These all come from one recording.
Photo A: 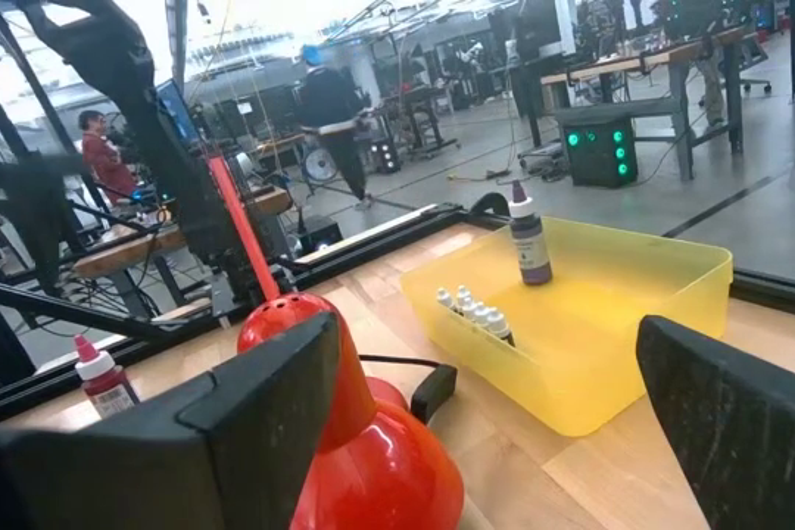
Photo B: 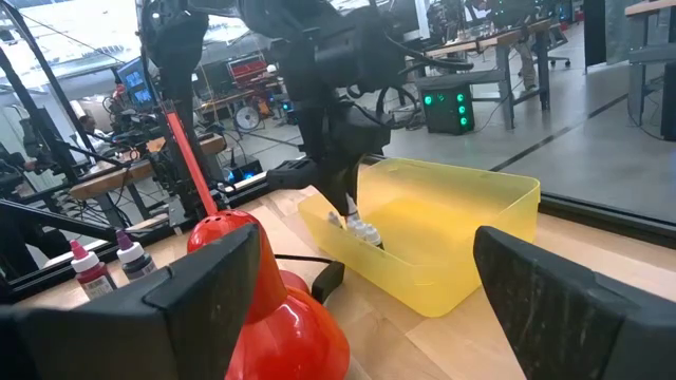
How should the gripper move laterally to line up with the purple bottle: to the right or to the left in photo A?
Right

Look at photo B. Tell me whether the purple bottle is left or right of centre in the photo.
Left

